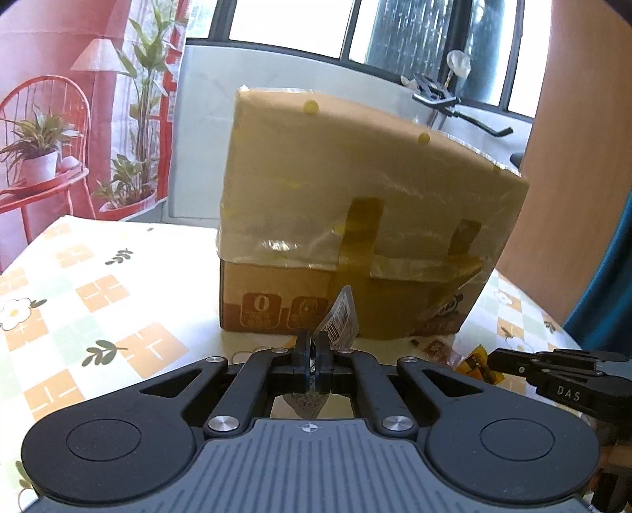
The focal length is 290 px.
table (x, y) - (99, 316)
the yellow snack packet camera depth - 24.5 cm.
the tall cardboard box at (367, 221) distance from lens - 23.4 cm.
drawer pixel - Not in the image.
